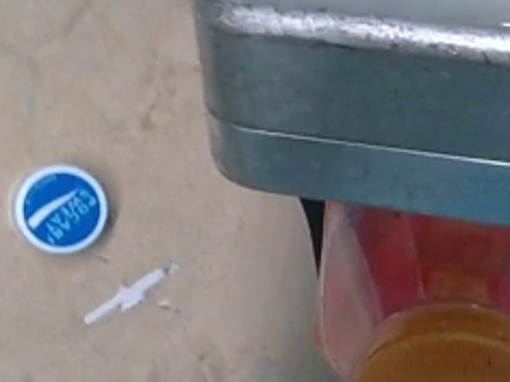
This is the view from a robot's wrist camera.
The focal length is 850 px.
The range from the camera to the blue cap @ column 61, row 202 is 0.278 metres.
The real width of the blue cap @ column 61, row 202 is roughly 0.029 metres.
